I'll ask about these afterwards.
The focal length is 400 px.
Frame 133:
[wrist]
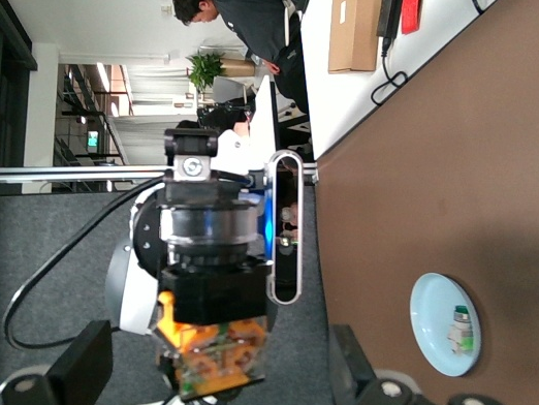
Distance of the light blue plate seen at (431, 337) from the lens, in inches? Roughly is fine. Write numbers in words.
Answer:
Thirty-one inches.
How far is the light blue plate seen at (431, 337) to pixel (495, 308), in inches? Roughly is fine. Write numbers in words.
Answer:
Seven inches.
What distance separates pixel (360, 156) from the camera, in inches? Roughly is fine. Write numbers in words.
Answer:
Forty-three inches.
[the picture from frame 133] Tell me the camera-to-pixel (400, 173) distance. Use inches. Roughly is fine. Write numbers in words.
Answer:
Thirty-six inches.
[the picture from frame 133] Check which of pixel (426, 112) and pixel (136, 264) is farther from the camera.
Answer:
Pixel (426, 112).
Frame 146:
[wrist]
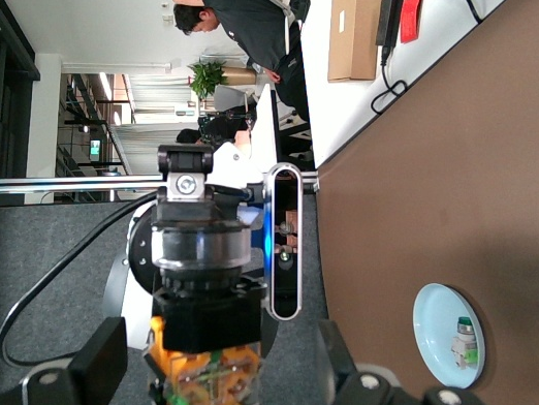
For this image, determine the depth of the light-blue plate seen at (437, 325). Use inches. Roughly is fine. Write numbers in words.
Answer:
Thirty-one inches.
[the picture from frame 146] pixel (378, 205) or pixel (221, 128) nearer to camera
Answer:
Pixel (378, 205).
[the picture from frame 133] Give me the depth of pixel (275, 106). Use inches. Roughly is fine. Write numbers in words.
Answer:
Eighty-three inches.
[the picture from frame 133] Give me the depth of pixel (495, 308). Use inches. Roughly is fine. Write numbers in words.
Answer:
Twenty-six inches.
